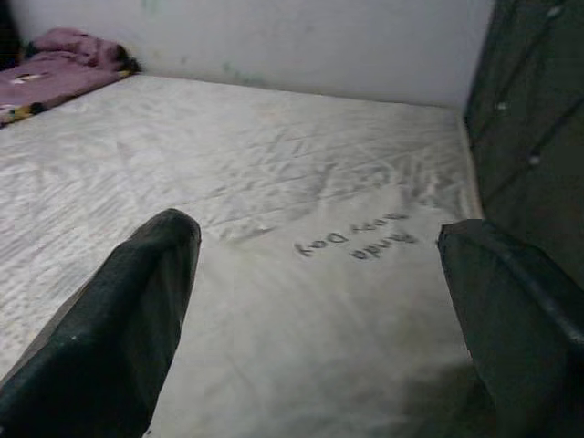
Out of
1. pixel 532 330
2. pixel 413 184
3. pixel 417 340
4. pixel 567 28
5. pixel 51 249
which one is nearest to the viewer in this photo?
pixel 532 330

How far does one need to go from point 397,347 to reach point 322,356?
0.221 ft

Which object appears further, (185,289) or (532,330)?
(185,289)

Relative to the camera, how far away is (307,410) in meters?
0.278

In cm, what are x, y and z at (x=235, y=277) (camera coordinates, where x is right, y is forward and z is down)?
(-5.6, 37.8, 6.3)

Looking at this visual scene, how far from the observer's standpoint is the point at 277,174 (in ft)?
2.777

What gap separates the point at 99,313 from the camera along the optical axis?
2.28 inches

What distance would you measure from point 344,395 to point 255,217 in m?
0.463

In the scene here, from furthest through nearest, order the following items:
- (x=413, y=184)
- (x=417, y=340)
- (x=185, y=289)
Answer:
(x=413, y=184) → (x=417, y=340) → (x=185, y=289)

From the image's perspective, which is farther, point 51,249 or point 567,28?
point 51,249

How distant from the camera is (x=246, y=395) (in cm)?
28.1

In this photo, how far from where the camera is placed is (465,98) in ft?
3.724

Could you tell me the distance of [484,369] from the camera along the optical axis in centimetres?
8.1

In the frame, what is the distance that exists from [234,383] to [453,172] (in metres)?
0.736

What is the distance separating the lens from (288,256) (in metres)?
0.398

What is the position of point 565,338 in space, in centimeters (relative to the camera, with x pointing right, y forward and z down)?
(4.4, 5.9, 2.0)

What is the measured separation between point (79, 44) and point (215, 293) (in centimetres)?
149.6

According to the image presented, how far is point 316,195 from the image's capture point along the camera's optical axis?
2.558 ft

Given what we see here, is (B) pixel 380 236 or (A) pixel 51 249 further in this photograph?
(A) pixel 51 249

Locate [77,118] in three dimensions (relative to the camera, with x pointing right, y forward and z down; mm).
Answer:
(-644, 1118, -293)

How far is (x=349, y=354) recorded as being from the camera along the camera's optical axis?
307mm

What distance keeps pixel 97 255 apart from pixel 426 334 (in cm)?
54.3

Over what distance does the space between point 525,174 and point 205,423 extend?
20.67 inches
